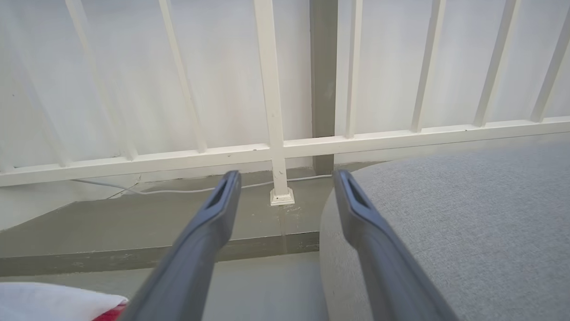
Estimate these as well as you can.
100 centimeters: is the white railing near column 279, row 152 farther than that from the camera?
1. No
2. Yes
1
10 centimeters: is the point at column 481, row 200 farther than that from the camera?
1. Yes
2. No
1
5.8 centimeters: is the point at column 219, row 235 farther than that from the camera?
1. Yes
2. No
1
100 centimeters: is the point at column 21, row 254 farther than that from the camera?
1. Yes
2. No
2
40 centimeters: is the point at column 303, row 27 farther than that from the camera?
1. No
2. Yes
2
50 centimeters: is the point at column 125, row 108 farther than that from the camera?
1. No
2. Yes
2
